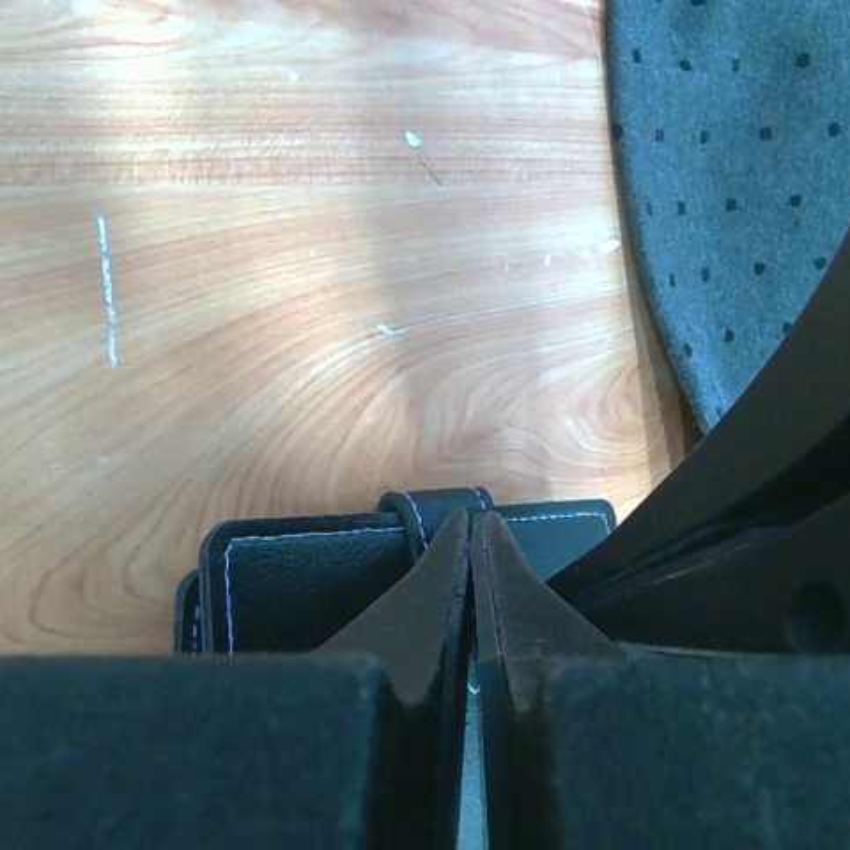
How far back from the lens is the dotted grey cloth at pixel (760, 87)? approx. 0.231 metres
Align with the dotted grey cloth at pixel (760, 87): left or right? right
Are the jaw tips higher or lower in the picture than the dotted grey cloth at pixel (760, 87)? lower
